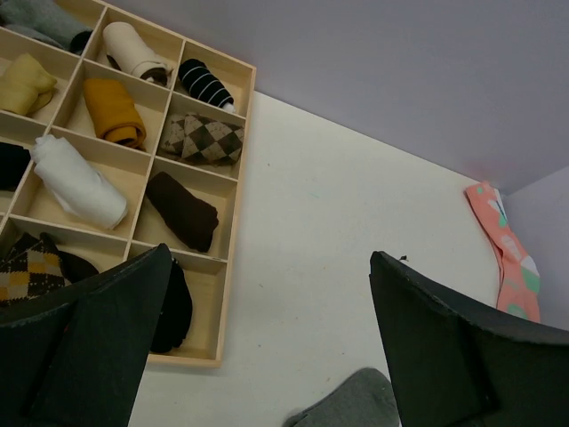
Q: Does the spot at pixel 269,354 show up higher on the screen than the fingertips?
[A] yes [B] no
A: B
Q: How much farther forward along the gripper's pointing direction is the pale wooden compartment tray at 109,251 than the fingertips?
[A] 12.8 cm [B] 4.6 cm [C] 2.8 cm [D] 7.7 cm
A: A
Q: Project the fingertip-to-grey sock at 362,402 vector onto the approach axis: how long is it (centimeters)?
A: 1.9 cm.
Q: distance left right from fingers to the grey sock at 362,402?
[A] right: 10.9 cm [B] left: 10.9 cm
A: A
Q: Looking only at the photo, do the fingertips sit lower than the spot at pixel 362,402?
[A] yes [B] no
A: B
